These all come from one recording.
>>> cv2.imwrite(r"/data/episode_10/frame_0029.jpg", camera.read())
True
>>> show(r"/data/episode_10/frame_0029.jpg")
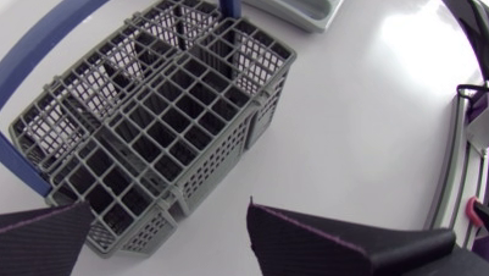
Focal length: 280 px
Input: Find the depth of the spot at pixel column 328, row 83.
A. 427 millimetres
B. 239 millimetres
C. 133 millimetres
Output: A.
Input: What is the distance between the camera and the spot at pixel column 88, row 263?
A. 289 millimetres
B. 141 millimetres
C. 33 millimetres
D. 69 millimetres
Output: A.
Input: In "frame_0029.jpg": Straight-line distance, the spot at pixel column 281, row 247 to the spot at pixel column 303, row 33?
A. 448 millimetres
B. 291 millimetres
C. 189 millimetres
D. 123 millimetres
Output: A.
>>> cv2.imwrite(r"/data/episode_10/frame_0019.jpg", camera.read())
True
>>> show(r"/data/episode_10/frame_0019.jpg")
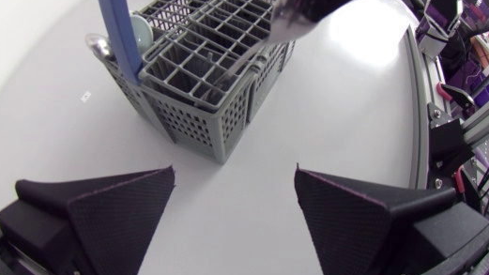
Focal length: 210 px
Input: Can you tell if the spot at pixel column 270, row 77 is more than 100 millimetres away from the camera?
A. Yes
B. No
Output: A.
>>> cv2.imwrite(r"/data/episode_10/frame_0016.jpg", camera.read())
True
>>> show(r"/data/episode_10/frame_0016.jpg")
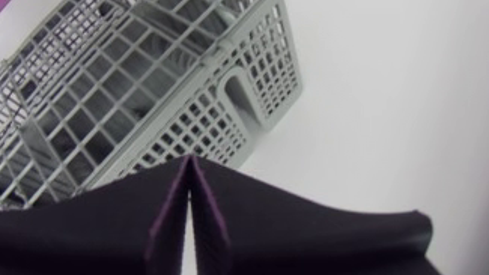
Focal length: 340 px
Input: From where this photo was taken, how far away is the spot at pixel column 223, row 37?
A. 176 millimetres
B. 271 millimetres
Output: A.
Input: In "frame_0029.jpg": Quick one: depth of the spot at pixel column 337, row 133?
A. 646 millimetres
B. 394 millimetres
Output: B.
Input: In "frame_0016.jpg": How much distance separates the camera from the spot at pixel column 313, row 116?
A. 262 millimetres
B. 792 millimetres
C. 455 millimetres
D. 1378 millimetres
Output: A.
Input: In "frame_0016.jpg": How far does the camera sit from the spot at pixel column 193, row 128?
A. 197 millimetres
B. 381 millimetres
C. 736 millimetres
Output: A.
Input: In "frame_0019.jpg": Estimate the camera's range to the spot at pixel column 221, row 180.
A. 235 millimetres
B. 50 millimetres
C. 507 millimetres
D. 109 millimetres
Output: A.
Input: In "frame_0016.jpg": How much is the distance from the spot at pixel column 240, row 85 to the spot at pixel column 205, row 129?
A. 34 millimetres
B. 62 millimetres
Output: A.
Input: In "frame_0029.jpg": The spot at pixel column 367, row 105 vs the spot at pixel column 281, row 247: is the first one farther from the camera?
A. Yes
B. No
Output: A.
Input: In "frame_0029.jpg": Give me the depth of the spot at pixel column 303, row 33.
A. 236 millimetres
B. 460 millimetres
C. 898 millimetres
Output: B.
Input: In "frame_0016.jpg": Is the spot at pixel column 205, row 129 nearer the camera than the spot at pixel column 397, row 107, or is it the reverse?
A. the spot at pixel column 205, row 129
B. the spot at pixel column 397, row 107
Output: A.
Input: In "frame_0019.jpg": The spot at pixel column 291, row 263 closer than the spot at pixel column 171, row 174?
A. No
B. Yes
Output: A.
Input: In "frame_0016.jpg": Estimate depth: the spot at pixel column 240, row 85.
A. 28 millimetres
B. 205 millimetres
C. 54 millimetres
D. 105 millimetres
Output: B.
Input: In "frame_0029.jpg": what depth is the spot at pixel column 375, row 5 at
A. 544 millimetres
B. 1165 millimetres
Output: A.
